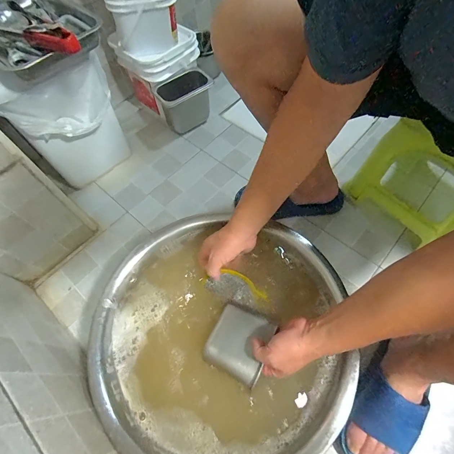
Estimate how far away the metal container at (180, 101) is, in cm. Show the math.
Edges: (161, 109), (212, 82)
Actual size ≈ 18.1 cm
Size in pixels = √((212 − 161)² + (109 − 82)²) = 58 px
Focal length ≈ 280 px
Distance = focal length × actual size / size in pixels = 280 × 18.1 / 58 = 87.4 cm
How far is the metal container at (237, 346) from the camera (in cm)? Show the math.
Edges: (258, 312), (226, 372)
Actual size ≈ 12.0 cm
Size in pixels = √((258 − 226)² + (372 − 312)²) = 68 px
Distance = focal length × actual size / size in pixels = 280 × 12.0 / 68 = 49.4 cm
